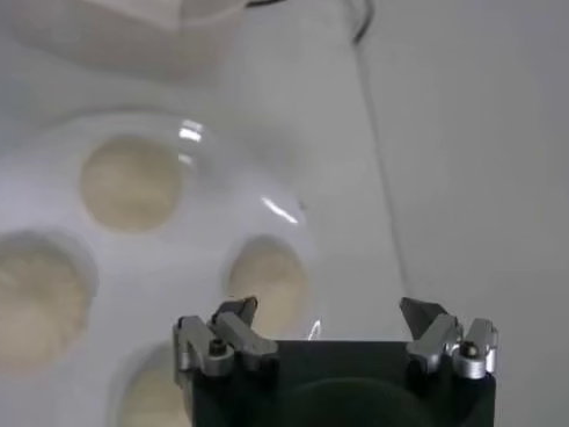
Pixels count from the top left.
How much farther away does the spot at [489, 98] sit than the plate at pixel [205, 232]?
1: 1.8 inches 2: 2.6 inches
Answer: 2
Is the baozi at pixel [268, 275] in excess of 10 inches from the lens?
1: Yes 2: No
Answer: 1
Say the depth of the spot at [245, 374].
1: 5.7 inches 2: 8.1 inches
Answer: 1
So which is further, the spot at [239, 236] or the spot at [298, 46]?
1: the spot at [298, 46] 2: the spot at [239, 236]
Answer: 1
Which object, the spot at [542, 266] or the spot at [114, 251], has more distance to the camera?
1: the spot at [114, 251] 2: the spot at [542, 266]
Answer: 2
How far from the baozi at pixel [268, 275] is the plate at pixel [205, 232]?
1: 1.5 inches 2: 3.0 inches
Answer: 2
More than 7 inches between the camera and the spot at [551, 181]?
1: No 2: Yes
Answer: 2
